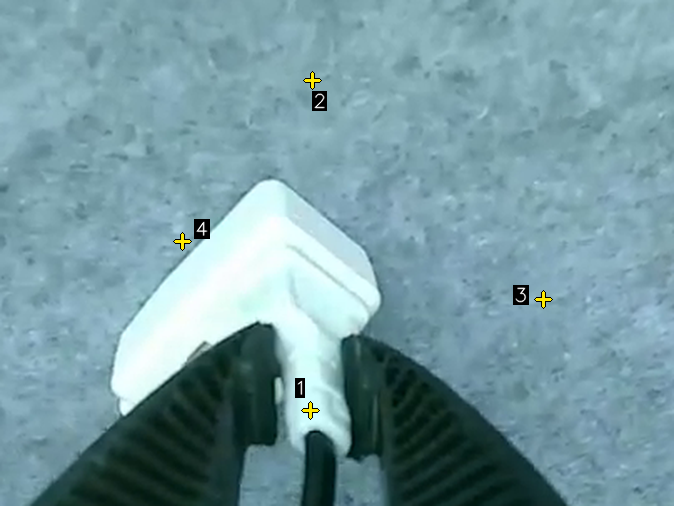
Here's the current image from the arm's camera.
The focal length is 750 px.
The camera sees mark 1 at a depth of 4.7 inches.
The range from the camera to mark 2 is 4.0 inches.
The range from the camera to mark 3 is 5.4 inches.
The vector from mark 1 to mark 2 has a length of 2.0 inches.
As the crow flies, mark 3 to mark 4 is 2.6 inches.
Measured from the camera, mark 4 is 4.3 inches away.
